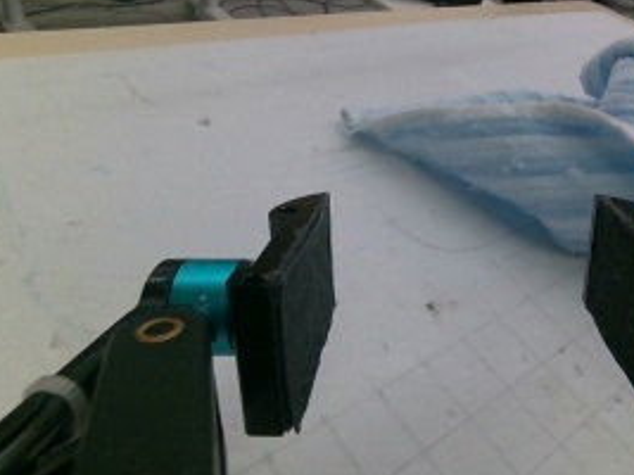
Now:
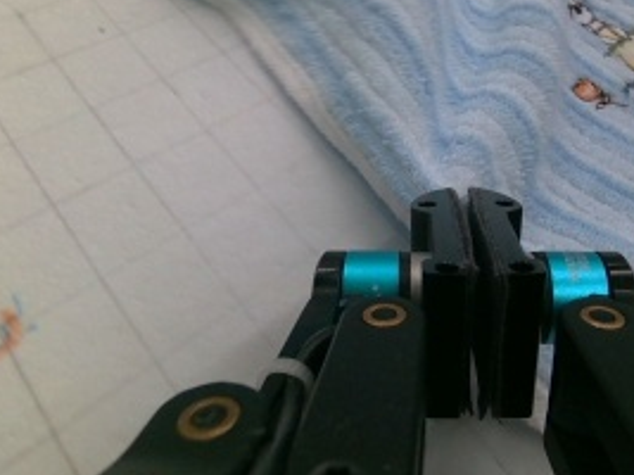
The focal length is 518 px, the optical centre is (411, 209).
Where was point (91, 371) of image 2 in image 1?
out of view
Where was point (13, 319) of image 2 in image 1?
out of view
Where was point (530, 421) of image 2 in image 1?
on the gripper
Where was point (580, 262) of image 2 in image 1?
on the gripper
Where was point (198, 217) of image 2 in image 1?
out of view
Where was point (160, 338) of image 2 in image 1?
out of view
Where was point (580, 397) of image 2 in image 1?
on the gripper
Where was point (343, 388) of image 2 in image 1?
on the gripper
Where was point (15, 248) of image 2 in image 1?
out of view
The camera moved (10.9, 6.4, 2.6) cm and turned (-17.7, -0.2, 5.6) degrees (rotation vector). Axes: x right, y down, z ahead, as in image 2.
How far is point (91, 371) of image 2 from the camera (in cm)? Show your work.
Same point in image 1: out of view, so can't triangulate
Depth by eye ≈ 10.2 cm
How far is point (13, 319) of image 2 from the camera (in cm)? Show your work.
Same point in image 1: out of view, so can't triangulate
Depth by eye ≈ 10.5 cm
